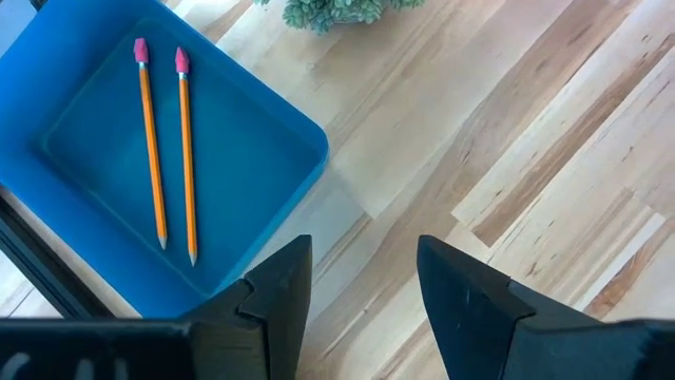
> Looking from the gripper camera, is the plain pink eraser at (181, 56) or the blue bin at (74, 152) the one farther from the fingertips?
The blue bin
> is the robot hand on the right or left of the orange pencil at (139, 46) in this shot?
Right
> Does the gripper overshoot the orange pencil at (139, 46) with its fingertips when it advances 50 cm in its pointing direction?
Yep
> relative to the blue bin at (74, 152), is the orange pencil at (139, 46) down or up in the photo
Up
